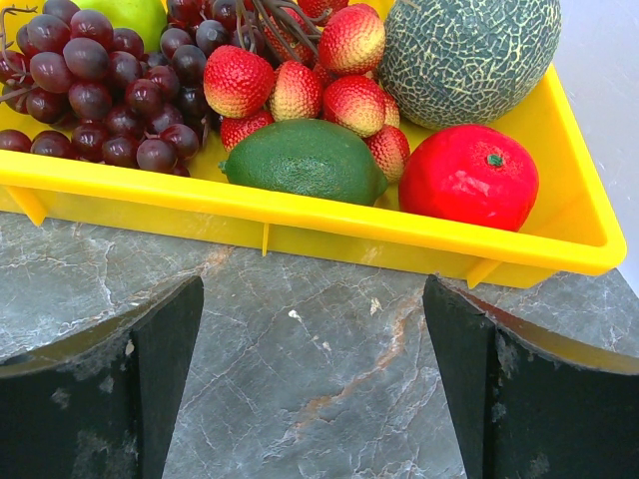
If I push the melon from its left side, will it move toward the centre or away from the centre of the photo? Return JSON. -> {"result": "away from the centre"}
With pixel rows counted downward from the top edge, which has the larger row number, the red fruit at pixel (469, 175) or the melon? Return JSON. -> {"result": "the red fruit"}
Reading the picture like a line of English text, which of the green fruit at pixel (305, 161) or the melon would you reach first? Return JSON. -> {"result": "the green fruit"}
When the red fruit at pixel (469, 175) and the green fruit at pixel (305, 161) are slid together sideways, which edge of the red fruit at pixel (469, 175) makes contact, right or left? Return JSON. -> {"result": "left"}
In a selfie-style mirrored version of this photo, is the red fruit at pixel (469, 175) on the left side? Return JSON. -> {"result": "yes"}
